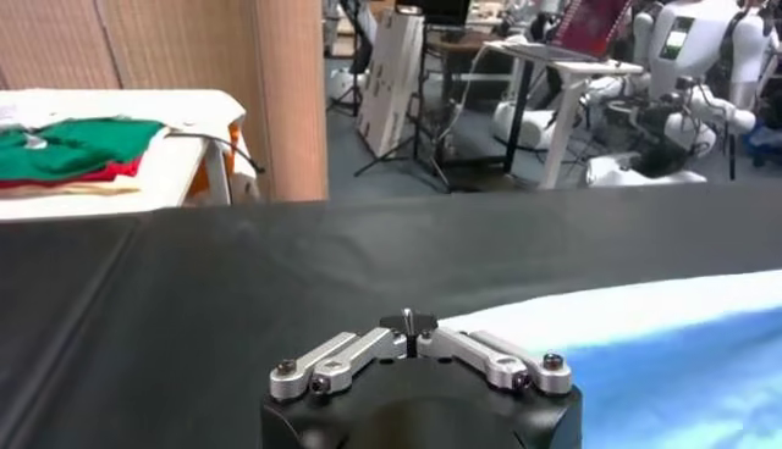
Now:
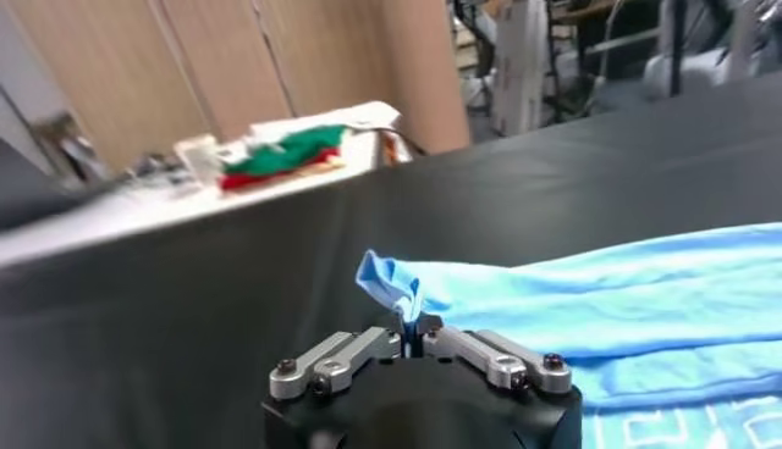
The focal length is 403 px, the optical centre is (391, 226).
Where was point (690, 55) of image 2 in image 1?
[529, 109]
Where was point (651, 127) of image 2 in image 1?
[488, 230]
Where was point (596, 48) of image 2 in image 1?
[461, 77]
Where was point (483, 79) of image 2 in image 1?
[356, 77]
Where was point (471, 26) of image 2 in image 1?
[353, 18]
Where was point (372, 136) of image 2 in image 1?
[196, 146]
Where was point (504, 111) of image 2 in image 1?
[370, 115]
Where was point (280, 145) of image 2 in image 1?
[43, 138]
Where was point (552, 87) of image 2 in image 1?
[416, 108]
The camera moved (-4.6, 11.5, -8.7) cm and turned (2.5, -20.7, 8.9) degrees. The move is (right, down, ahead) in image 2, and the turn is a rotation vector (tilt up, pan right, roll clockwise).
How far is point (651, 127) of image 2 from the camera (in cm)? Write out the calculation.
Same point in image 1: (488, 230)
Lens distortion: small
Without the rotation = (488, 230) rotated by (-2.5, 20.7, -8.9) degrees = (666, 220)
Disparity in y = 220 - 127 = 93 px
Pixels from centre = 220 - 226 = -6 px
Depth = (focal length * move down - pixels from centre * move ahead) / disparity = (403 * 11.5 - (-6) * (-8.7)) / 93 = (4634.5 - 52.2) / 93 = 4582.3 / 93 = 49.3 cm
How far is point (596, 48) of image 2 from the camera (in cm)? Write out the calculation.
Same point in image 1: (461, 77)
Lens distortion: small
Without the rotation = (461, 77) rotated by (-2.5, 20.7, -8.9) degrees = (598, 57)
Disparity in y = 57 - 48 = 9 px, too small to triangulate
Depth ~ 342.4 cm
